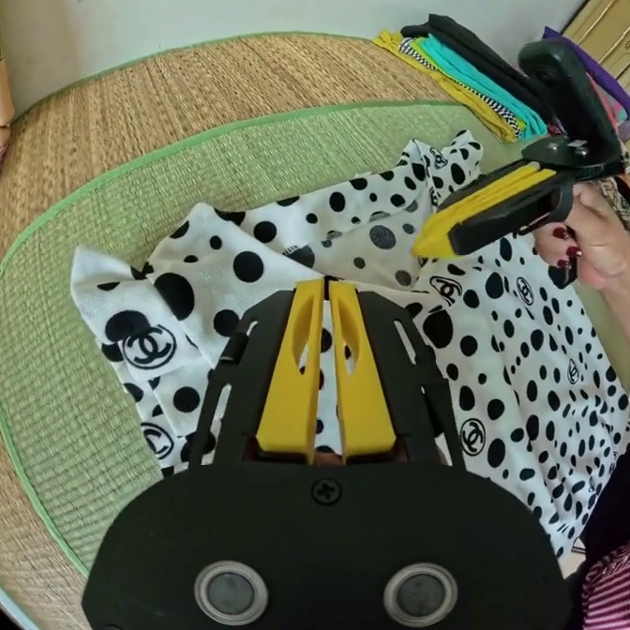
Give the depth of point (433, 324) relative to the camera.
26.4 cm

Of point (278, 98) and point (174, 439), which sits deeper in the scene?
point (278, 98)

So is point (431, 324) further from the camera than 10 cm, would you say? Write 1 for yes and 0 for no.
1

